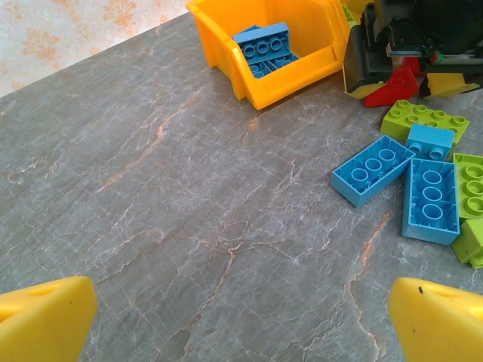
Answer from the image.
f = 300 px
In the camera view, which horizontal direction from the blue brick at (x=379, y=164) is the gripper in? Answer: Left
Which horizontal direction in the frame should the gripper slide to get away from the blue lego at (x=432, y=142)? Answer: Left
